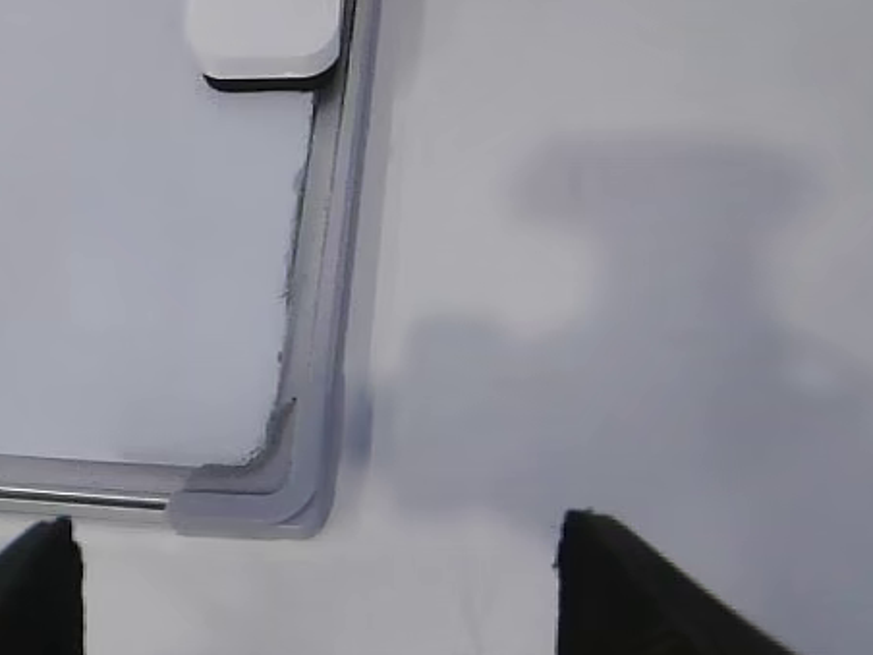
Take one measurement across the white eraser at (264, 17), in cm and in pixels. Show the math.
True size ≈ 6.0 cm
Edge pixels: (186, 17), (340, 17)
Size in the image = 340 - 186 = 154 px
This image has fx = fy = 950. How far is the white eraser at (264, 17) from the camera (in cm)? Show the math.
Distance = focal length × true size / size in the image = 950 × 6.0 / 154 = 37.0 cm
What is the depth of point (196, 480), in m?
0.308
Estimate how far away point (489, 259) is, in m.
0.353
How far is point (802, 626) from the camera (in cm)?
28.7
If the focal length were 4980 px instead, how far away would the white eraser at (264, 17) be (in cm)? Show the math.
Distance = focal length × true size / size in the image = 4980 × 6.0 / 154 = 194.0 cm
